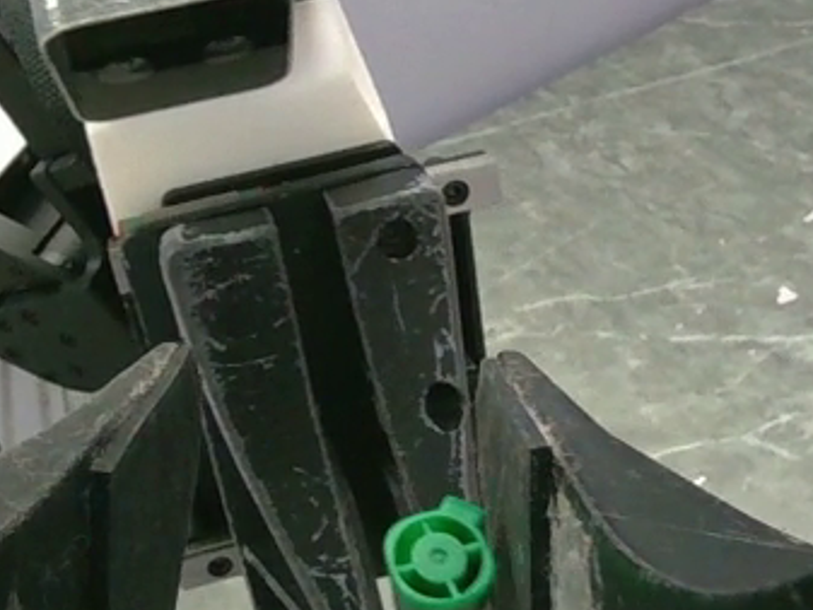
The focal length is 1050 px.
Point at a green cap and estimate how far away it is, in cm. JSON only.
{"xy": [435, 548], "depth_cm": 11.8}
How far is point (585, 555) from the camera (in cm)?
7.7
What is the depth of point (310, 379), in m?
0.197
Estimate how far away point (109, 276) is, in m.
0.304
